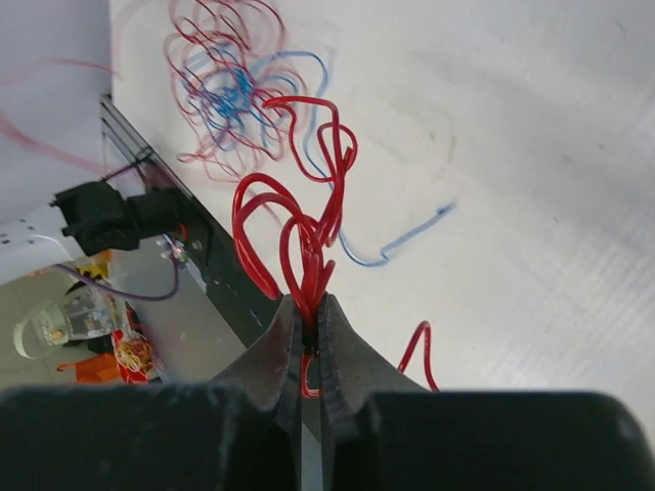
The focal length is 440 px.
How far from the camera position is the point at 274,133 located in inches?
16.56

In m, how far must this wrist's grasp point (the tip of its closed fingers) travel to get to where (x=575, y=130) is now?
0.18

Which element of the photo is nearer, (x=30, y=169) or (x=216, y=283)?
(x=216, y=283)

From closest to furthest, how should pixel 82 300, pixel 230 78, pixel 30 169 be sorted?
pixel 230 78 → pixel 30 169 → pixel 82 300

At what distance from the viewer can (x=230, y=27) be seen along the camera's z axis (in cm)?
43.2

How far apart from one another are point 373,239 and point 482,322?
0.11 m

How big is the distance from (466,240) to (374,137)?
0.342 feet

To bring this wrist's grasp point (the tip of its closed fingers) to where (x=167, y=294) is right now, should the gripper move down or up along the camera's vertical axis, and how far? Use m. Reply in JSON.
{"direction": "down", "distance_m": 0.066}

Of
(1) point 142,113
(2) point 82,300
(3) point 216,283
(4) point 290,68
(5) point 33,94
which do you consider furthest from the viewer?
(2) point 82,300

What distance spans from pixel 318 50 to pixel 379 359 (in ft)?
1.06

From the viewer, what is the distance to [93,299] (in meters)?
0.93

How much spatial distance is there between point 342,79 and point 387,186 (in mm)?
92

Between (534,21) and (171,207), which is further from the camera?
(171,207)

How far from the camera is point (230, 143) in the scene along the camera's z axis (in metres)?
0.48

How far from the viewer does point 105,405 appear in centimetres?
3.1

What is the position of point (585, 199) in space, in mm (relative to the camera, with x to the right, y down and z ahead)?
(138, -25, 240)

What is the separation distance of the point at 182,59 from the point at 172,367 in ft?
1.88

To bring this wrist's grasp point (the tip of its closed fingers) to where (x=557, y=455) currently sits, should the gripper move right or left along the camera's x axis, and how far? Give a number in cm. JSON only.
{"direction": "right", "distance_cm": 2.2}

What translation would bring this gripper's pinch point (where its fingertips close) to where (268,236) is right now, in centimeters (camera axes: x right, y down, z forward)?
(-5.8, -2.8, 32.4)

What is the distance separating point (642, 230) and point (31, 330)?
98.9cm

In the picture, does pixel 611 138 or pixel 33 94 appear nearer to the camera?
pixel 611 138

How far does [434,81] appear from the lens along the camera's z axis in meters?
0.29

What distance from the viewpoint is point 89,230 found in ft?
1.76

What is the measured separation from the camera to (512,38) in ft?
0.81

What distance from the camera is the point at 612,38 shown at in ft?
0.71

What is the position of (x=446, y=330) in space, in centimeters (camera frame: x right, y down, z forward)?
(8.8, 6.3, 32.9)

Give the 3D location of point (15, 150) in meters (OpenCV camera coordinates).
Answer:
(-0.544, -0.165, 0.741)
